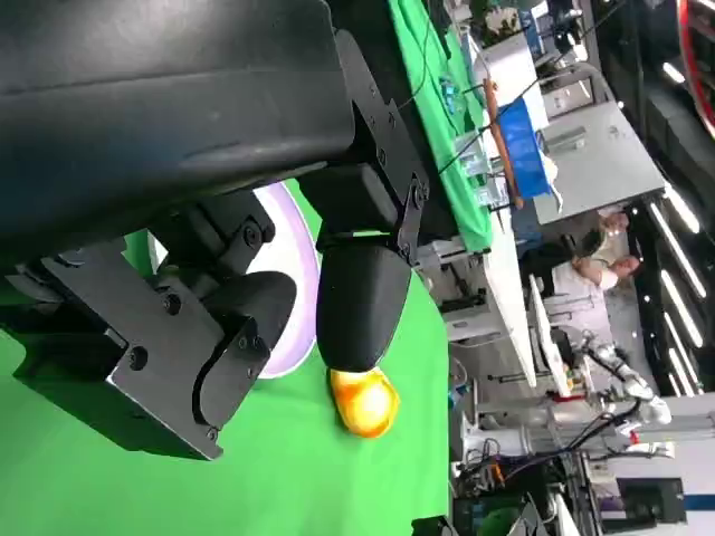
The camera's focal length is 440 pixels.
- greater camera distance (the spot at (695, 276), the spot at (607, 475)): the spot at (695, 276)
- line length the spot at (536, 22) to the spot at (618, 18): 0.85 m
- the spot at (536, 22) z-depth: 4.69 m
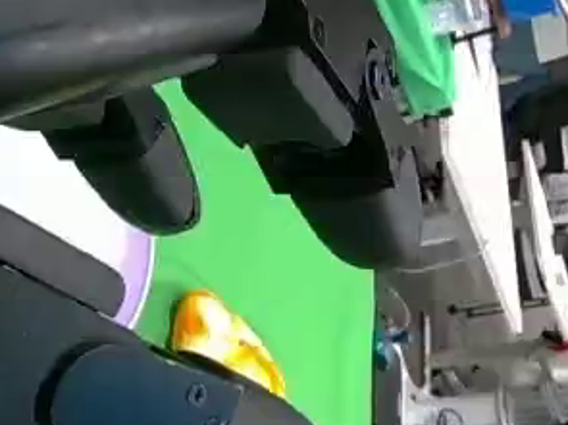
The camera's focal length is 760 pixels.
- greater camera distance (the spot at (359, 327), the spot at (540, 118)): the spot at (540, 118)
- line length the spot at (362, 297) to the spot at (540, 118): 2.61 m
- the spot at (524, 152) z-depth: 2.89 m
